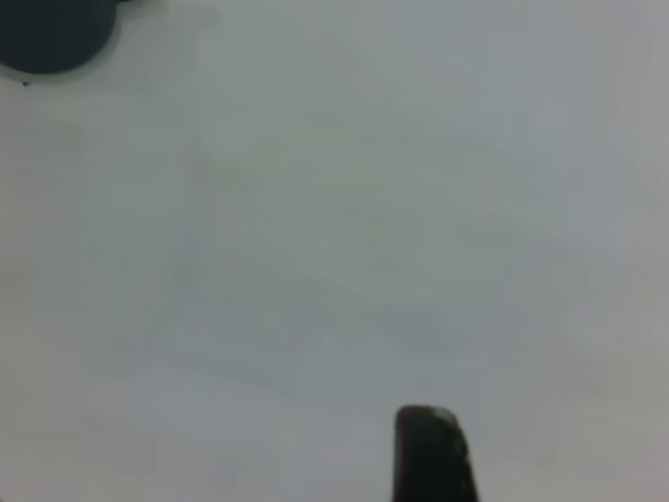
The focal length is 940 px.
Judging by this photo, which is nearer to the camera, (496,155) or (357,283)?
(357,283)

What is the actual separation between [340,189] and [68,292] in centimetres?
16.9

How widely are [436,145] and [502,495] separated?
21.2 cm

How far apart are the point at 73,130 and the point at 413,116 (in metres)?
0.21

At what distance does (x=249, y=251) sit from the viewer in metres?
0.53

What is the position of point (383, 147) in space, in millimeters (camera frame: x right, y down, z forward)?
(30, -64, 577)

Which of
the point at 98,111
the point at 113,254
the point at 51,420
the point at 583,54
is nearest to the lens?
the point at 51,420

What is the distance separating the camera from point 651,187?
0.58m

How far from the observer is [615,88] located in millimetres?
616

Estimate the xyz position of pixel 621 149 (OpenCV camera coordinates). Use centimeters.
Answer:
(17.6, -6.3, 59.3)

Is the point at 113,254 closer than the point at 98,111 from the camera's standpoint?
Yes

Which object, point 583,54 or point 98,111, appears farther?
point 583,54

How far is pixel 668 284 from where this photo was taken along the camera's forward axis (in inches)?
21.60

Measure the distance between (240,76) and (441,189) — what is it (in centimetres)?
14.7

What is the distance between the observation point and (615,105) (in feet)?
2.00

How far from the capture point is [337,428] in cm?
48.8

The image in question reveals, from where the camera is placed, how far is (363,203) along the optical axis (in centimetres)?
55.6

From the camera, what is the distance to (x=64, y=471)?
1.519 feet

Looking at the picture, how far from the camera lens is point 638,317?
0.54 m

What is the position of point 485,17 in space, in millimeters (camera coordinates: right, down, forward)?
(101, -157, 637)

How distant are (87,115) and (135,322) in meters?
0.14

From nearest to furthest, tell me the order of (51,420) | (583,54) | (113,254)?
(51,420) → (113,254) → (583,54)

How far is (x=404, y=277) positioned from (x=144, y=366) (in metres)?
0.15
